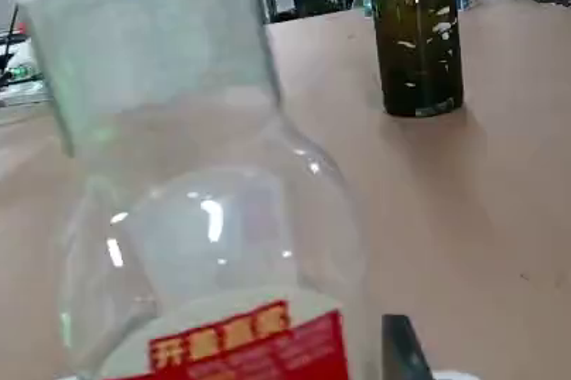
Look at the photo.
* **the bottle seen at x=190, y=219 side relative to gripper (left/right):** left
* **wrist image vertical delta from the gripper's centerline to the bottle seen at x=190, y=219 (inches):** 2 up
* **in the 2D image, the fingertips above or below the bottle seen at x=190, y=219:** below
